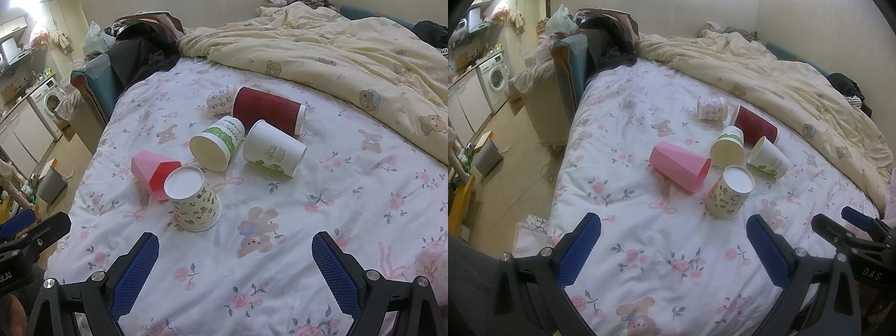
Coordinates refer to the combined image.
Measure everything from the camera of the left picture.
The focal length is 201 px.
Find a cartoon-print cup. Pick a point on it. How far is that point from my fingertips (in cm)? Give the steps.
Where the fingertips would meet: at (236, 234), depth ~ 12.9 cm
Cartoon-print cup: at (195, 203), depth ~ 23.1 cm
Ahead = object depth - fingertip depth = 23.1 - 12.9 = 10.2 cm
Right of the fingertips ~ -4.8 cm
Down from the fingertips ~ -0.7 cm
Distance = sqrt(ahead**2 + right**2 + down**2) = sqrt(10.2**2 + (-4.8)**2 + (-0.7)**2) = 11.3 cm
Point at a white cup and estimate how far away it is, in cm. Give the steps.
Location: (274, 149)
Edges: (247, 136), (299, 163)
Apparent size = sqrt((299 - 247)**2 + (163 - 136)**2) = 59 px
Physical size ~ 8.3 cm
Depth = focal length * physical size / apparent size = 201 * 8.3 / 59 = 28.3 cm
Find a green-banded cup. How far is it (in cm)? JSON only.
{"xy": [219, 146], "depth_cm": 28.4}
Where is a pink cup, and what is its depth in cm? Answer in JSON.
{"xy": [153, 173], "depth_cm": 26.5}
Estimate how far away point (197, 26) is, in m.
1.201
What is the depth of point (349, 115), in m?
0.349
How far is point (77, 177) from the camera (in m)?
1.185
